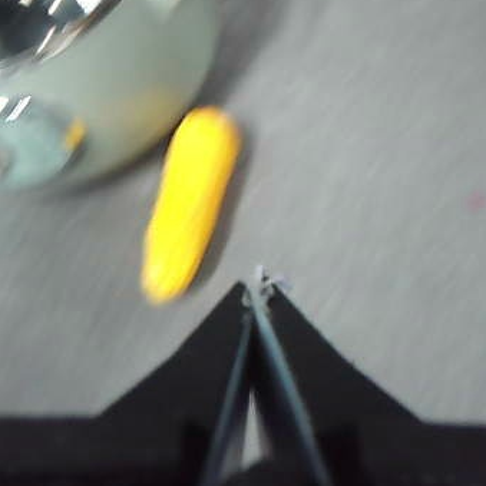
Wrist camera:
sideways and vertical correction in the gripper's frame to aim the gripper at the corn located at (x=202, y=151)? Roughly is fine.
4 cm left / 7 cm down.
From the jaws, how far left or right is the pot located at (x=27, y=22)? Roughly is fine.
18 cm left.
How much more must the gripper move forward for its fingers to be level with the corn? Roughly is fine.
29 cm.
